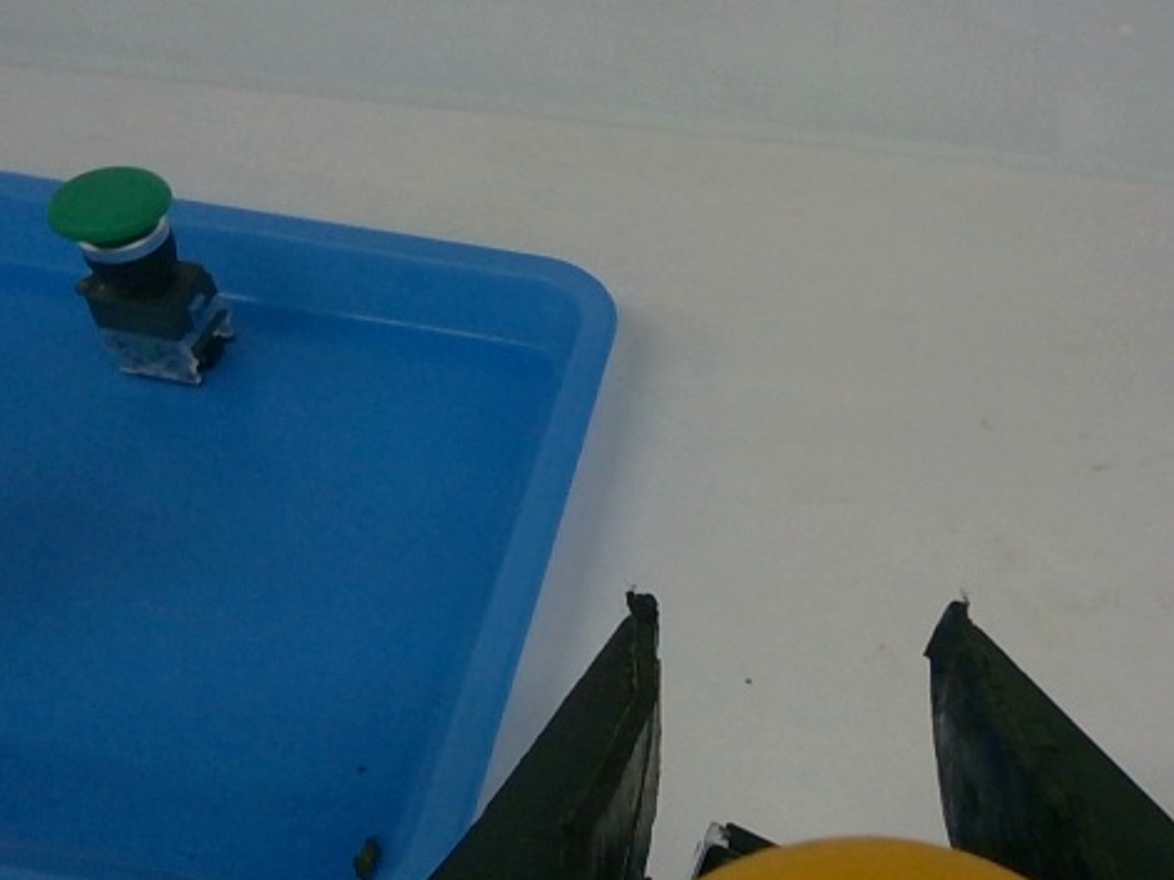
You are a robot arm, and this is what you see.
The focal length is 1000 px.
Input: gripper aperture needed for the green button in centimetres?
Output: 3.7 cm
